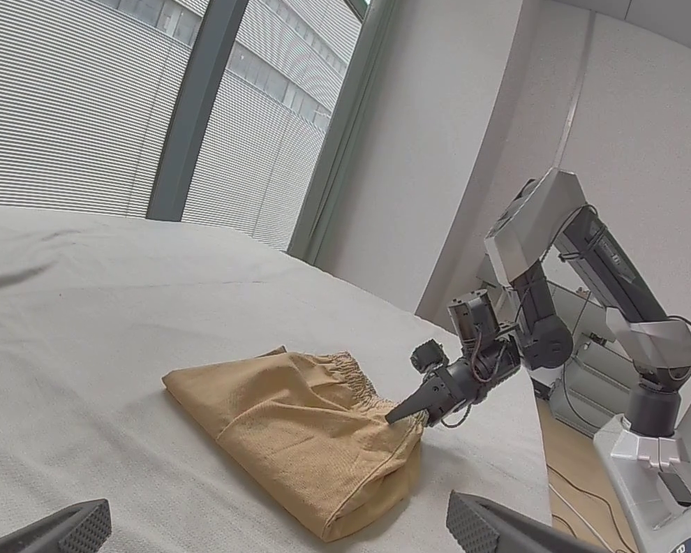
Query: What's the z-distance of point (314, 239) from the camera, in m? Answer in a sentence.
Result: Measured from the camera, point (314, 239) is 2.300 m away.
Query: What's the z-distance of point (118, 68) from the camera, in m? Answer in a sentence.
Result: Measured from the camera, point (118, 68) is 1.071 m away.
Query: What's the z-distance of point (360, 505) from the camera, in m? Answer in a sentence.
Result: Measured from the camera, point (360, 505) is 0.285 m away.
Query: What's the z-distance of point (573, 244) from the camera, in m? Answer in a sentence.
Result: Measured from the camera, point (573, 244) is 0.423 m away.
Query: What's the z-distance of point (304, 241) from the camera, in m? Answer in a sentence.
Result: Measured from the camera, point (304, 241) is 2.258 m away.
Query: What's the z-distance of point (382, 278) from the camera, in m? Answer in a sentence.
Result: Measured from the camera, point (382, 278) is 2.293 m away.
